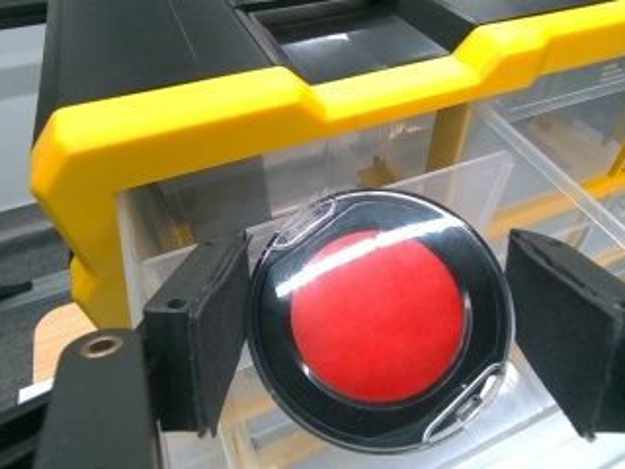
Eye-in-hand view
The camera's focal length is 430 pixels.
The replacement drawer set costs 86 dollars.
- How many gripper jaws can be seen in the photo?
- Two
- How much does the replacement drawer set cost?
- It costs 86 dollars.
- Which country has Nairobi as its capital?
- Kenya
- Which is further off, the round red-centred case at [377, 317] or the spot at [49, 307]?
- The spot at [49, 307]
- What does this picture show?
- A gripper holds a round black case with a red centre in front of a black and yellow storage unit with clear drawers.
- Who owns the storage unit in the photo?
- I can't tell who owns it from the photo.
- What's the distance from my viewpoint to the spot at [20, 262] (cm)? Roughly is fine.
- 136 cm
